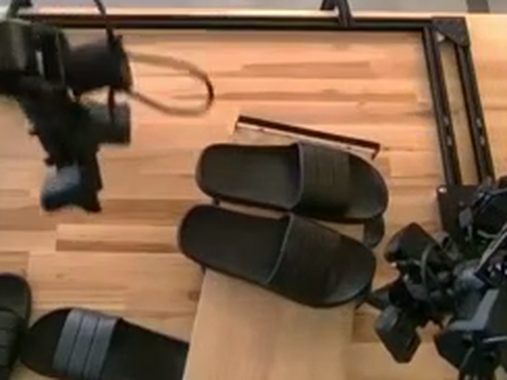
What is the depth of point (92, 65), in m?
0.718
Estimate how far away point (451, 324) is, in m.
0.644
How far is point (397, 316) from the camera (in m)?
0.719
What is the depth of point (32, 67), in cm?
67.9
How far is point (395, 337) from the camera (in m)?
0.711
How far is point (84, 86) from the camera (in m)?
0.730
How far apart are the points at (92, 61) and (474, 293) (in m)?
0.461
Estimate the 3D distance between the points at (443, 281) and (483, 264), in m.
0.073
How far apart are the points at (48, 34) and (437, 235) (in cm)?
52.6
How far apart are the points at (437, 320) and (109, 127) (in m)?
0.434
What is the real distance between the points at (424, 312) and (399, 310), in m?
0.048
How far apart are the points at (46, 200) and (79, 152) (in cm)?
7.8
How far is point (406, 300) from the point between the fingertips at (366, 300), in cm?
9.5
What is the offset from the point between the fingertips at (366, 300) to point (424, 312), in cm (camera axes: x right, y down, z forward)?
4.0, -0.9, -9.0
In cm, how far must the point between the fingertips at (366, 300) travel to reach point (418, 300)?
10.1
